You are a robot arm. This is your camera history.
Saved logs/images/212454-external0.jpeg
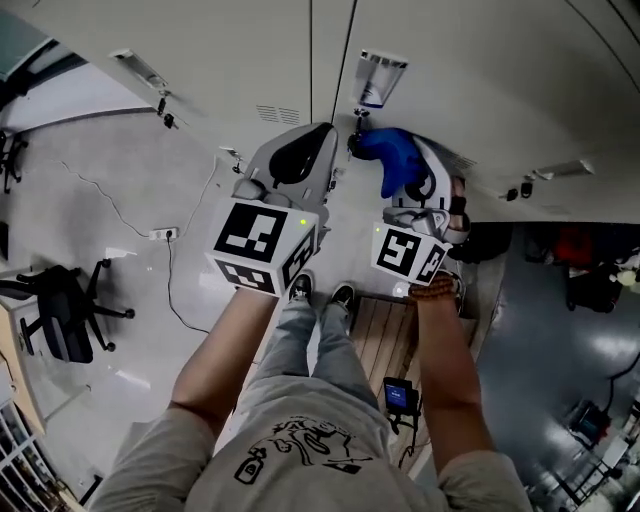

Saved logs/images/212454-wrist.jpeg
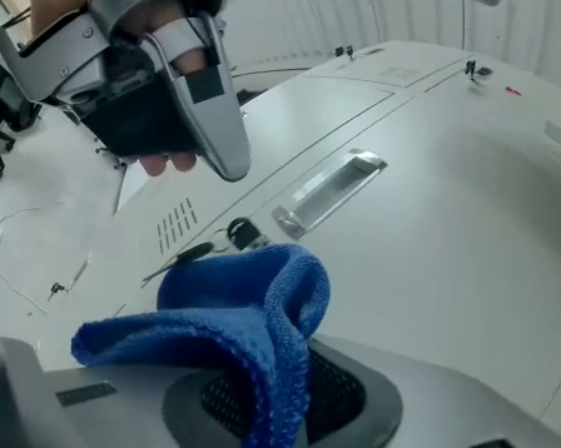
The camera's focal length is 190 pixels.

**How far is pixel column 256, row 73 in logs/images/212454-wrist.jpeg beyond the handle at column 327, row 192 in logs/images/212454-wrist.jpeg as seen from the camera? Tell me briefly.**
Estimated 259.5 cm.

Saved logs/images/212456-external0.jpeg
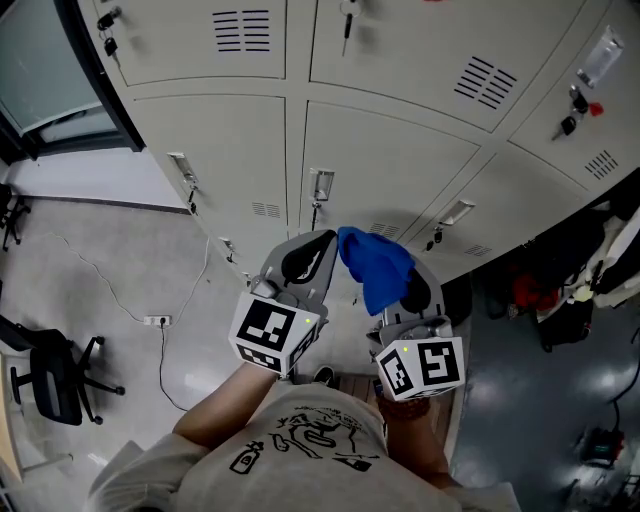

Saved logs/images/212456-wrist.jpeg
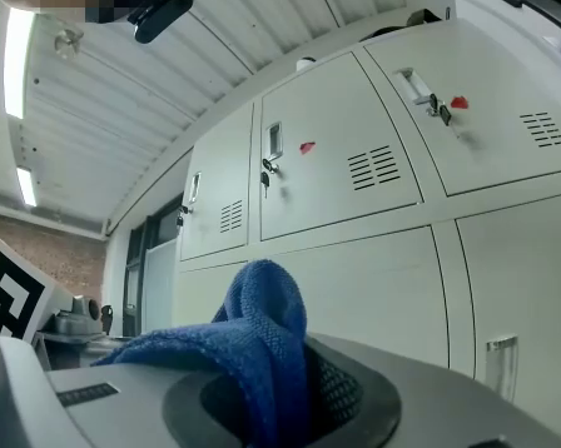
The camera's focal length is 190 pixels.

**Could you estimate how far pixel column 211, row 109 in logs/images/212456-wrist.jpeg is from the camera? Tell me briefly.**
Around 160.9 cm.

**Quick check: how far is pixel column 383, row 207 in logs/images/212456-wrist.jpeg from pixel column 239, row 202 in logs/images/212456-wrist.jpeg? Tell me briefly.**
It's about 28.2 cm.

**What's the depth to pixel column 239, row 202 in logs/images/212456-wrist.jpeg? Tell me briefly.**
It's 40.2 cm away.

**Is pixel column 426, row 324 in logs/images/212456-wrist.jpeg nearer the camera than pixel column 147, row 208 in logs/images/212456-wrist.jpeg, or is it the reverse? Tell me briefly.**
Looks like pixel column 426, row 324 in logs/images/212456-wrist.jpeg.

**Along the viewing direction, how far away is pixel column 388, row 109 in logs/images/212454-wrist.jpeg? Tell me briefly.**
It's about 20.2 cm away.

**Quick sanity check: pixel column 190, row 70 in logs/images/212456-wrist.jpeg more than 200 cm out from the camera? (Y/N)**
N.

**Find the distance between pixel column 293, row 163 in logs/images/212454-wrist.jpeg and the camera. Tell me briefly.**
It's roughly 19.9 cm from the lens.

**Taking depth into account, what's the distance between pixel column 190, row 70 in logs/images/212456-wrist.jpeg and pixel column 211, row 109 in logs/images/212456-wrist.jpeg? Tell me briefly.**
41.2 cm or so.

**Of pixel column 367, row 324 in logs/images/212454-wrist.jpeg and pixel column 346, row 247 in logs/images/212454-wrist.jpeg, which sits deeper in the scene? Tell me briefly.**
Looks like pixel column 346, row 247 in logs/images/212454-wrist.jpeg.

